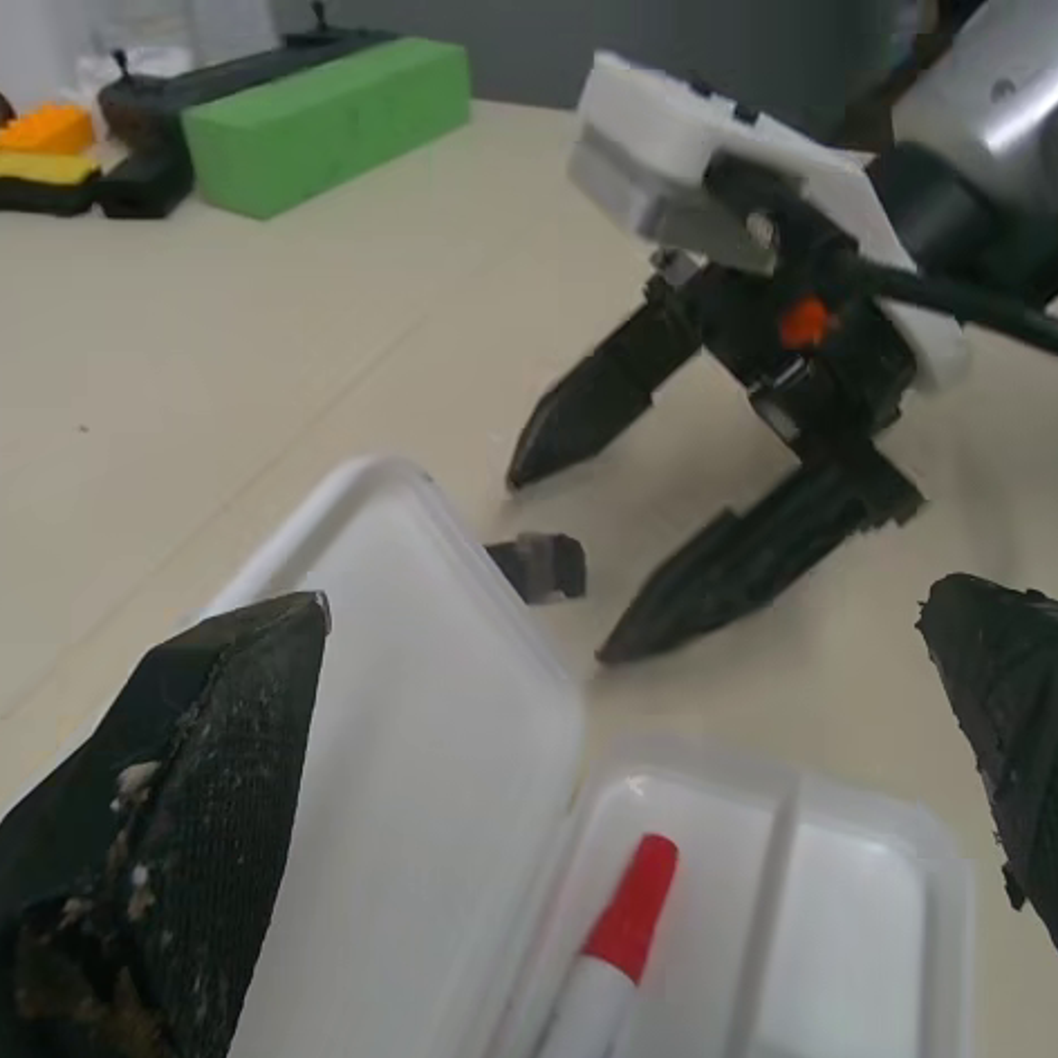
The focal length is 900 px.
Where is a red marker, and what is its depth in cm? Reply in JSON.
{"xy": [590, 1012], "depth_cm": 17.3}
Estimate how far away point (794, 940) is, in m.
0.19
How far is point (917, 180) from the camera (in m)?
0.21
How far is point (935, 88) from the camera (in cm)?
21.4
